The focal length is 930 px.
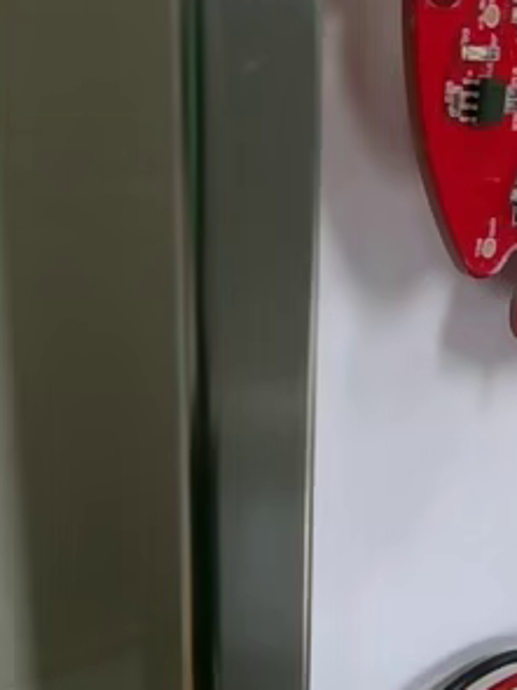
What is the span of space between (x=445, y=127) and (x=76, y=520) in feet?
0.212

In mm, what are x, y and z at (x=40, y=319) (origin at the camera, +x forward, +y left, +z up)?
(98, 23, 3)

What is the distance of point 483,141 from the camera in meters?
0.117

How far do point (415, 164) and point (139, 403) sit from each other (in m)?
0.051

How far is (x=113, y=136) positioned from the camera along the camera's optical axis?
9.7cm

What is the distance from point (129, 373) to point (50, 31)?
3.8 cm

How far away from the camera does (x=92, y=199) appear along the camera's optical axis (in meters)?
0.098

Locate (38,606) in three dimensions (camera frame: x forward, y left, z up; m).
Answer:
(0.107, 0.025, -0.030)

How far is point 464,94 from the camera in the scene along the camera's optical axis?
11.3 cm

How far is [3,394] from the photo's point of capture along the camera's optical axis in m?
0.098

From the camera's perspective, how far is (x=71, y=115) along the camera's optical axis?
94 millimetres

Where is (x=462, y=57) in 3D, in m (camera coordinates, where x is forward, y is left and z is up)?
(0.112, -0.025, 0.035)

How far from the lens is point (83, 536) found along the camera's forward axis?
4.24 inches

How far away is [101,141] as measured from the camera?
97 mm

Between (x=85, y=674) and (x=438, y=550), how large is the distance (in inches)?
2.38

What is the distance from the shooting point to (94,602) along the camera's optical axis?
0.111 meters
